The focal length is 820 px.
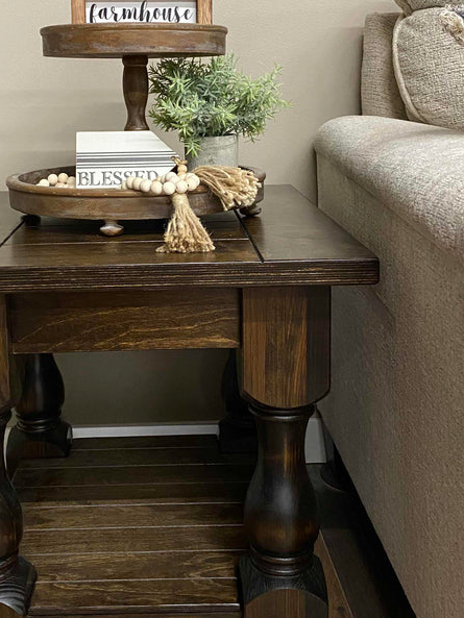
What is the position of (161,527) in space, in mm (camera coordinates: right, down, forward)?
(-101, 306, 1185)

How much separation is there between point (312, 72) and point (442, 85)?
366mm

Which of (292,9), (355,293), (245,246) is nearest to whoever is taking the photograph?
(245,246)

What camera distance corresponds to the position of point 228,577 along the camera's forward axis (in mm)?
1083

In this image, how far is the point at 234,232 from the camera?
1.05 metres

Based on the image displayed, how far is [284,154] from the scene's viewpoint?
62.0 inches

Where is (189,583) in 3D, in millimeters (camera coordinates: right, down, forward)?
(-56, 344, 1076)

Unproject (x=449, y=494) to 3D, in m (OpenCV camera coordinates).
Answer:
(0.21, 0.18, 0.84)

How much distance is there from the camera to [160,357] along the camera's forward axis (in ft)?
5.39

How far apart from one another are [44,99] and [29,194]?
21.0 inches

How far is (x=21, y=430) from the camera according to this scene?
1436 mm

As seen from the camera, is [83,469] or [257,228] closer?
[257,228]

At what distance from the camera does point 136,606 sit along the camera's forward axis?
104 cm

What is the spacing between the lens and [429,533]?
93 cm

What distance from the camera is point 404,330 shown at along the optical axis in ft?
3.13

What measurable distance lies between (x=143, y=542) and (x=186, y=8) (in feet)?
2.37

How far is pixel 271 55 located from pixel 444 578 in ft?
3.22

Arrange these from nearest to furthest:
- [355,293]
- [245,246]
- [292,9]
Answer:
[245,246] → [355,293] → [292,9]

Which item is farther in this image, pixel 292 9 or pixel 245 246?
pixel 292 9

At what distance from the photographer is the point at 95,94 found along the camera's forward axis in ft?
4.89

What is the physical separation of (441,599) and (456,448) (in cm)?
21

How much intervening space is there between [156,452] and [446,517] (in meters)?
0.64

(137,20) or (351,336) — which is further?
(351,336)
